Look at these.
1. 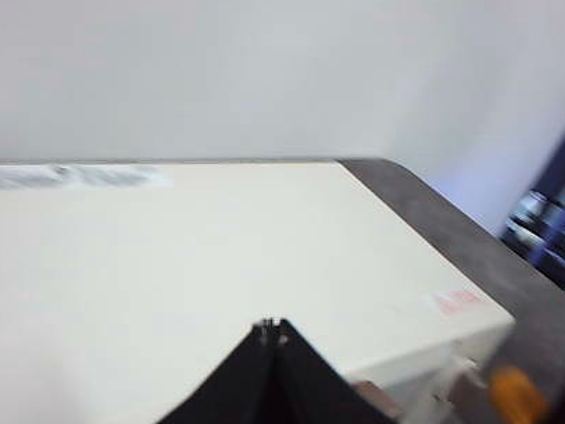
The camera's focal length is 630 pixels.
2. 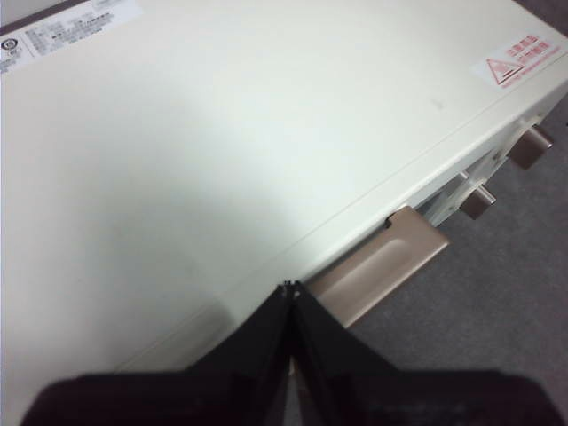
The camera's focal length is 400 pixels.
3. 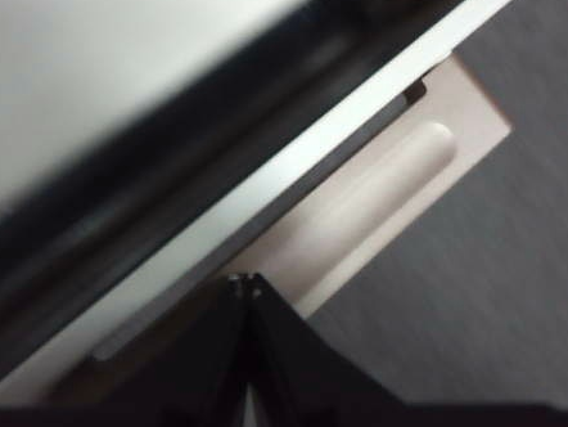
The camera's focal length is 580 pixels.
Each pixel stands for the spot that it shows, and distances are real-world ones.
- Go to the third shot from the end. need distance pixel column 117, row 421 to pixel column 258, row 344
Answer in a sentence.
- Between pixel column 117, row 421 and pixel column 258, row 344, the distance is 15.8 cm.
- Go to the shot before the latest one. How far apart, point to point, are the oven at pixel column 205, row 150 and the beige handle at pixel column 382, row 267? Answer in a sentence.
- The distance separating the oven at pixel column 205, row 150 and the beige handle at pixel column 382, row 267 is roughly 9.4 cm.
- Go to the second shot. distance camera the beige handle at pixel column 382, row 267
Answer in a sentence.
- Relative to the camera, the beige handle at pixel column 382, row 267 sits at a depth of 16.7 cm.
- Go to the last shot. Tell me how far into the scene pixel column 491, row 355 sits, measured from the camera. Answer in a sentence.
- The camera sees pixel column 491, row 355 at a depth of 33.5 cm.
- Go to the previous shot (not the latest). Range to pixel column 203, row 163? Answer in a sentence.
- Seen from the camera, pixel column 203, row 163 lies at a depth of 18.2 cm.
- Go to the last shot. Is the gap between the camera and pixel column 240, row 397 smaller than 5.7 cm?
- No
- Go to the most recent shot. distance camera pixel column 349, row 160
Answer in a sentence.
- The z-distance from the camera to pixel column 349, row 160 is 16.2 cm.
